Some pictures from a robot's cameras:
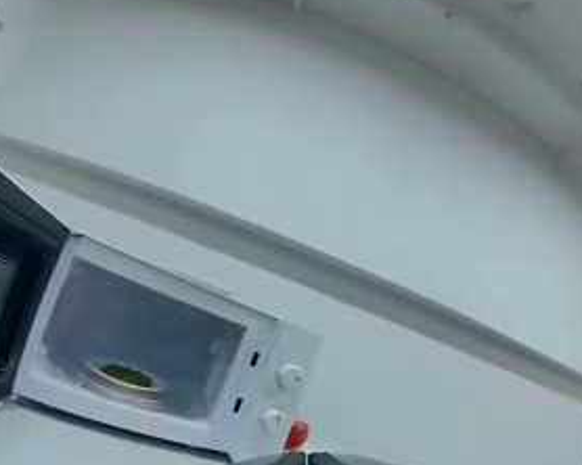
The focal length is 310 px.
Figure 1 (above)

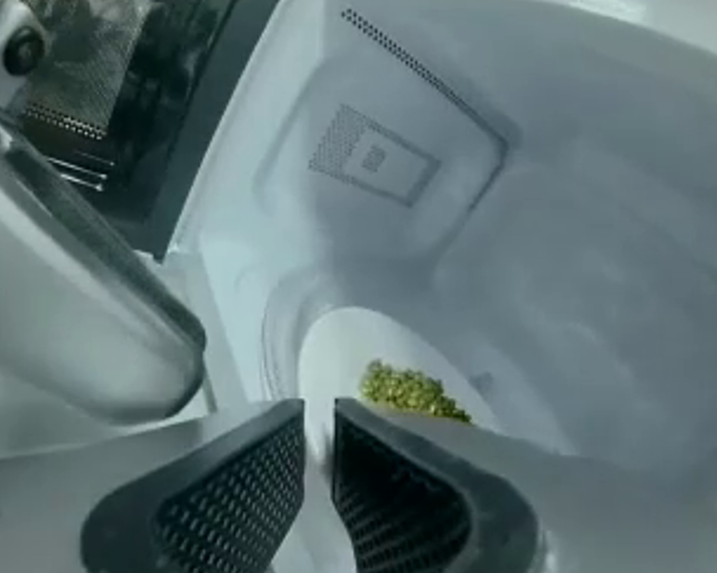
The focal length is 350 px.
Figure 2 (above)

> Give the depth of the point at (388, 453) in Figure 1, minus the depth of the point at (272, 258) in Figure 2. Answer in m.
1.08 m
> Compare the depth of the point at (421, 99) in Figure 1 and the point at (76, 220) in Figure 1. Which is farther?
the point at (421, 99) in Figure 1
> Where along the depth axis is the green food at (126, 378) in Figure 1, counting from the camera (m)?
0.46 m
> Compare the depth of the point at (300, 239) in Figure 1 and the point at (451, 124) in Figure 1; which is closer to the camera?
the point at (300, 239) in Figure 1
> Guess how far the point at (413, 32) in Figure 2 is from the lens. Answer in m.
0.16 m
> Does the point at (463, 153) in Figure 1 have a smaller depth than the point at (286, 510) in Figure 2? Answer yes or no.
no
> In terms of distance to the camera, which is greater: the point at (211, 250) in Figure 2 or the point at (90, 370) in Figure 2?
the point at (211, 250) in Figure 2
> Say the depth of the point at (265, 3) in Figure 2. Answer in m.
0.15 m
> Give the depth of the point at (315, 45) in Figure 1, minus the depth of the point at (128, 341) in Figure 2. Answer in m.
1.89 m
